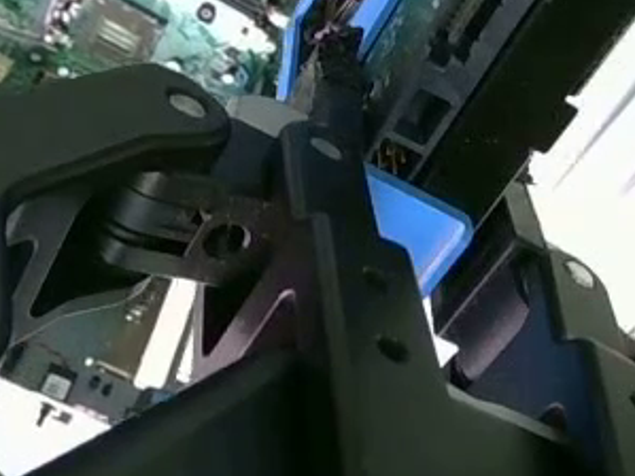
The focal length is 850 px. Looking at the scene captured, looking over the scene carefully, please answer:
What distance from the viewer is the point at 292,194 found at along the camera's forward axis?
4.01 inches

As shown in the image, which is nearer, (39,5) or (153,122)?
(153,122)

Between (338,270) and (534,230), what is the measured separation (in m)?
0.056

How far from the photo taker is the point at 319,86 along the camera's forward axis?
0.463 ft

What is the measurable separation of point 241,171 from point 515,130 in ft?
0.134

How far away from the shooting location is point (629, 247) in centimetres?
54.0

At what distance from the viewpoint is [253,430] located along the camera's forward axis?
0.075 metres

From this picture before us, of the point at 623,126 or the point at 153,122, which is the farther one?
the point at 623,126

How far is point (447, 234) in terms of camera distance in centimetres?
12.5

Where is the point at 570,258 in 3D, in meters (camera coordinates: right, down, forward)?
(0.039, 0.003, 0.128)

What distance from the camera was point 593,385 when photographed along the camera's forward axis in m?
0.092

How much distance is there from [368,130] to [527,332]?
0.039 meters

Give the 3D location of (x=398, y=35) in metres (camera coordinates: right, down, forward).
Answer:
(0.013, -0.033, 0.136)

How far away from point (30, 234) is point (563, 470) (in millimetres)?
61

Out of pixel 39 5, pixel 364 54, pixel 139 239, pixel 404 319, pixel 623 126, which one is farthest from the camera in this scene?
pixel 623 126

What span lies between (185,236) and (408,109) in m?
0.039

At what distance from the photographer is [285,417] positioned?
0.078 meters

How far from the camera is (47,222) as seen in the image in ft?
0.306

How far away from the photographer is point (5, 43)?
1.578 ft

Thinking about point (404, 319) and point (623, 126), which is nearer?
point (404, 319)

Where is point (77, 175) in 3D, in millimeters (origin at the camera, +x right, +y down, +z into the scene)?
(-25, -7, 89)

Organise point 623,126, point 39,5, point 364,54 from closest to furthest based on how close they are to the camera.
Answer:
point 364,54 → point 39,5 → point 623,126

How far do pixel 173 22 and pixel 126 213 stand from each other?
0.383 metres
